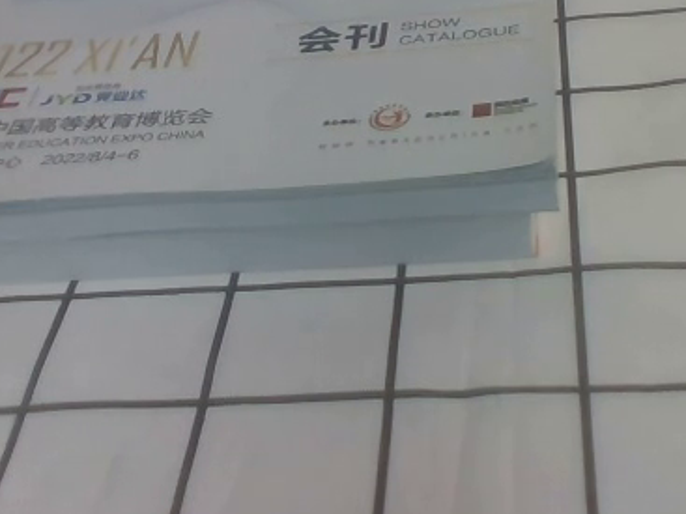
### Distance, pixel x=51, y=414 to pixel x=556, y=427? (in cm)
15.0 cm

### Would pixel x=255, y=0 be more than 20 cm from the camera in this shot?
Yes

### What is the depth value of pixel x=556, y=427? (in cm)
28.7 cm

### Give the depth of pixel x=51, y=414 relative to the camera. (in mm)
342 mm

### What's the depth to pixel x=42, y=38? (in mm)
429 mm

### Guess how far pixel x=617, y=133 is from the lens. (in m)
0.353 m

